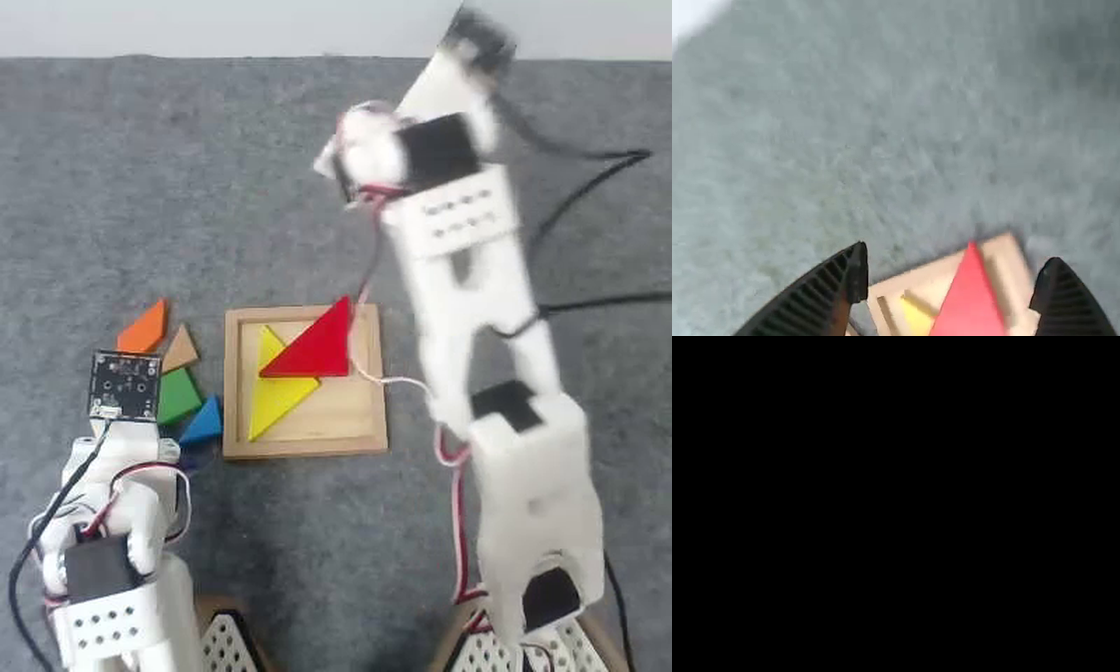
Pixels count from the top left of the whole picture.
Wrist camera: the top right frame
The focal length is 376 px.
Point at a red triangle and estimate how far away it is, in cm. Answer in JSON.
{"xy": [965, 316], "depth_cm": 27.5}
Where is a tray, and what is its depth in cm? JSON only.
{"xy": [1015, 247], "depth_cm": 25.4}
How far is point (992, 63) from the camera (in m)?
0.257
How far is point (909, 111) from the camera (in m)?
0.289
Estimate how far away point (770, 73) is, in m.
0.353
